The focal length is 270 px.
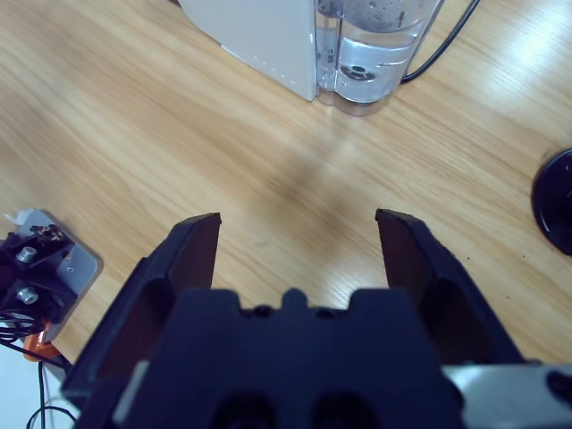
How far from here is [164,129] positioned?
0.294 metres

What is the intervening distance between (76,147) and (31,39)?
0.589 feet

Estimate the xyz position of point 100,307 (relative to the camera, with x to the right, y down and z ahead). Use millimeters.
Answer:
(-206, 86, 281)

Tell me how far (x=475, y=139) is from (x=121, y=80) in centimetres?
39.1

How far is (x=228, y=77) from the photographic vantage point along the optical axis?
29.3 centimetres

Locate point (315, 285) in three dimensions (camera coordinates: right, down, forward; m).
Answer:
(0.022, 0.058, 0.264)

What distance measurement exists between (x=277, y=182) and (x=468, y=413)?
0.252m

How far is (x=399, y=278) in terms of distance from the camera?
0.330 ft

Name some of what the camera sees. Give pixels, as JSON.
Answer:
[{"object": "water tank", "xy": [371, 54]}]

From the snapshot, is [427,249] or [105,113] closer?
[427,249]

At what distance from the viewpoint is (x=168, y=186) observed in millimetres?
287

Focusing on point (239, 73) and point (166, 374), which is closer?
point (166, 374)

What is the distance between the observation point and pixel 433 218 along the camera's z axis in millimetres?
259

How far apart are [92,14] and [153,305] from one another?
0.432m

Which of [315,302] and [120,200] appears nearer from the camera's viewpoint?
[315,302]

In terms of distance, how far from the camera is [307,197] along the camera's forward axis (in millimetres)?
272

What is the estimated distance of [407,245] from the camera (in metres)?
0.094

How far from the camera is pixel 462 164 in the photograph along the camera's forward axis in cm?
26.1
